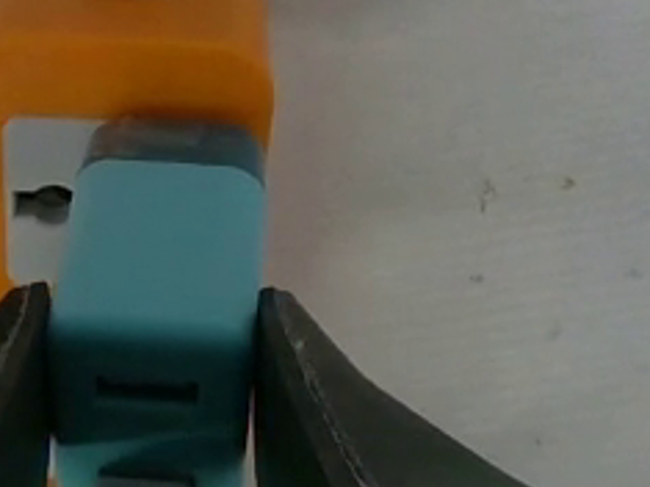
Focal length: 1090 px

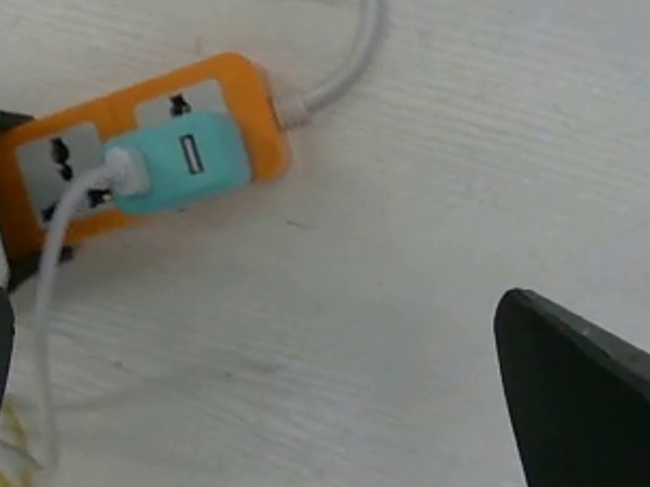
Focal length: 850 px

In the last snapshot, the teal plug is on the left.
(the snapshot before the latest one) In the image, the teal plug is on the left.
